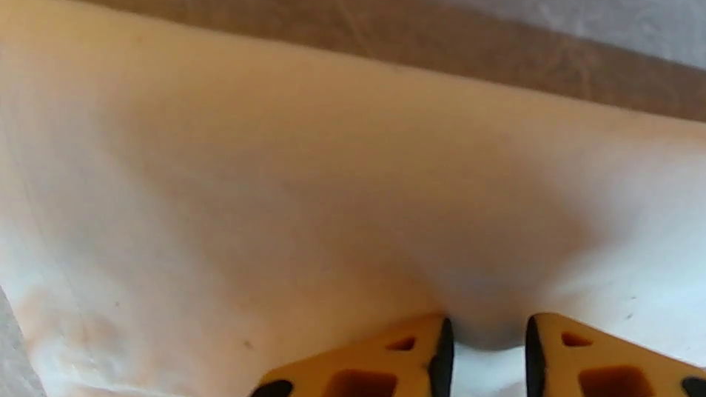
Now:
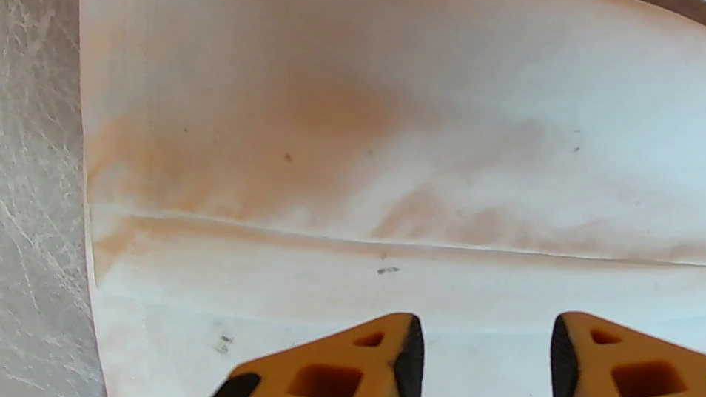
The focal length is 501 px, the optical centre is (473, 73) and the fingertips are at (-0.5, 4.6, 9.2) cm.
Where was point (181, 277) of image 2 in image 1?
out of view
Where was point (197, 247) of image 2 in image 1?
out of view
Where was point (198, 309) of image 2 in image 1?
out of view
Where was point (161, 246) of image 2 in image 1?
out of view
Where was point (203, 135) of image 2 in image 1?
[138, 312]
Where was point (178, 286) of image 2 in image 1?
out of view
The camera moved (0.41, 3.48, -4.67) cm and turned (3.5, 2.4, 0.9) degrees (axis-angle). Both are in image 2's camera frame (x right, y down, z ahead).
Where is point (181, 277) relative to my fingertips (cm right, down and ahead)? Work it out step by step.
Match in image 1: out of view, so can't triangulate
Estimated depth: about 11.1 cm
Right of the camera: about -8.2 cm
Down from the camera: about 5.7 cm
From the fingertips = (right, down, depth) - fingertips = (-8.2, 5.7, 11.1) - (-0.5, 4.6, 9.2) = (-7.7, 1.1, 1.9) cm
Between the fingers? no
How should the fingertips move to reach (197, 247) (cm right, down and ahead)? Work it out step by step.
Match in image 1: out of view, so can't triangulate
Estimated depth: about 11.3 cm
Right of the camera: about -7.5 cm
Down from the camera: about 4.7 cm
From the fingertips = (right, down, depth) - fingertips = (-7.5, 4.7, 11.3) - (-0.5, 4.6, 9.2) = (-7.0, 0.1, 2.1) cm
Between the fingers? no
